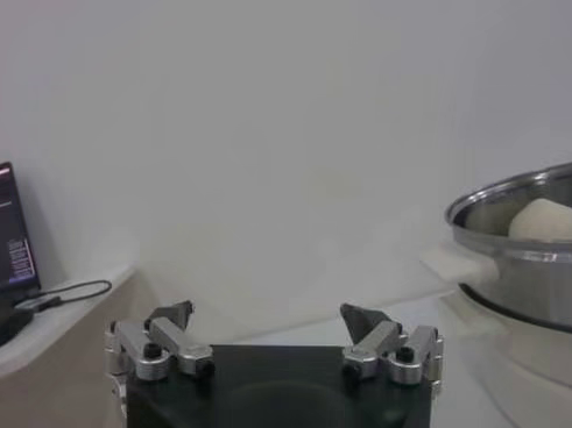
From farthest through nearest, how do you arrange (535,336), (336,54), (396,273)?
1. (396,273)
2. (336,54)
3. (535,336)

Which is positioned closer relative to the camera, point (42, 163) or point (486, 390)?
point (486, 390)

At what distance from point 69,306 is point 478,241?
0.544 metres

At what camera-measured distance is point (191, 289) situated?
29.03 inches

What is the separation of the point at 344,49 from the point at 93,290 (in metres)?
0.578

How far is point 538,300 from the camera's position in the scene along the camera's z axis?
12.59 inches

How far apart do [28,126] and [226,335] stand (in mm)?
557

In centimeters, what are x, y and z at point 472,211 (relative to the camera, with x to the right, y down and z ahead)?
(22.1, -0.3, 47.6)

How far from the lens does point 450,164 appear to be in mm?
693

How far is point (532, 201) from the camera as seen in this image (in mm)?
478

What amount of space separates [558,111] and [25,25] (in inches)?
37.22

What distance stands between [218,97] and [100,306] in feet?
1.554

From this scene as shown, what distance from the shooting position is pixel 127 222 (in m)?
0.717

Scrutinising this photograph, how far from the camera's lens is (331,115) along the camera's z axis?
683mm

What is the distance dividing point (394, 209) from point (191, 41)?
1.543 ft

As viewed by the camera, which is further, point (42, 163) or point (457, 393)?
point (42, 163)

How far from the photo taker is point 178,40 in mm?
665

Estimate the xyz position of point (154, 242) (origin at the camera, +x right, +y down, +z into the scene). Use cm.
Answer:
(-25.6, 5.5, 72.3)

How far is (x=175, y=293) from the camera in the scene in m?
0.739

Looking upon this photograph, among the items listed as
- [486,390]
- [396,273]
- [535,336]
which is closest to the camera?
[535,336]

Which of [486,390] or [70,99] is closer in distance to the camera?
[486,390]

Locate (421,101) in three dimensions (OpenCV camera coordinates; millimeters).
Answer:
(229, -192, 677)

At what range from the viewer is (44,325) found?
1.616 ft
